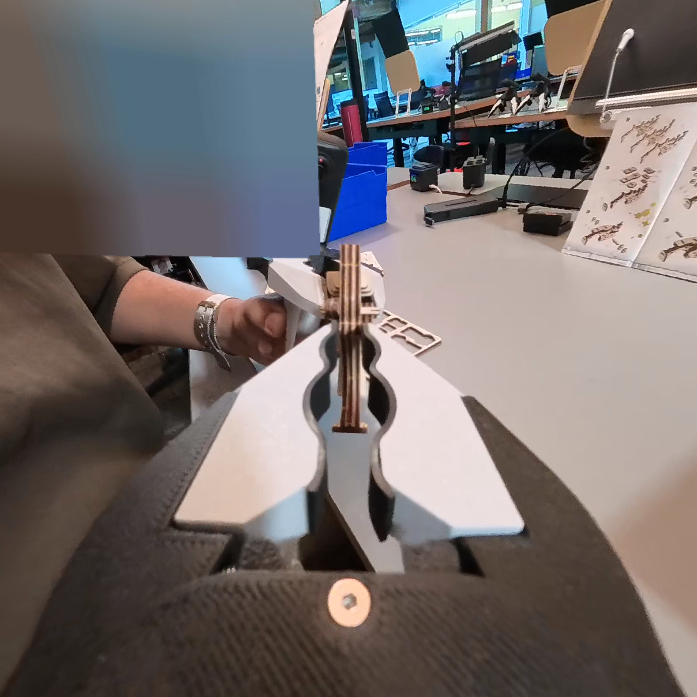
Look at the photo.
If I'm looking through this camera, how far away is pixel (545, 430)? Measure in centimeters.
24.9 cm
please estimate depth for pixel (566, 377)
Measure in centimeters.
28.7 cm
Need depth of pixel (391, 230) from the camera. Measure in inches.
27.1 in
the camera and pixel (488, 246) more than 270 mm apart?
yes
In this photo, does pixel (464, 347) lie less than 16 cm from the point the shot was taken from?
no
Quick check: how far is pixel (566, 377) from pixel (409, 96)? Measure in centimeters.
313.3 cm
